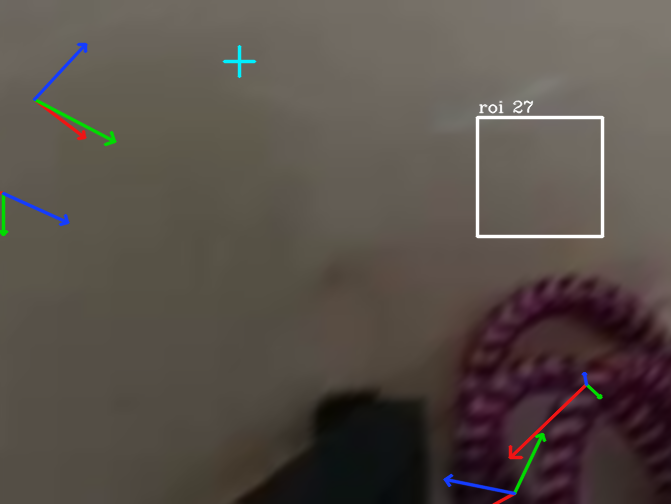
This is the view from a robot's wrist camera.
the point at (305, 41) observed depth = 3.8 in
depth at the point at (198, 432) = 4.0 in
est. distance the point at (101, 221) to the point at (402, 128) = 1.1 in
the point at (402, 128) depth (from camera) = 3.9 in
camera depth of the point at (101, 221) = 3.8 in
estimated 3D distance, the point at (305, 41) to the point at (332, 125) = 0.3 in
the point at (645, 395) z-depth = 4.0 in
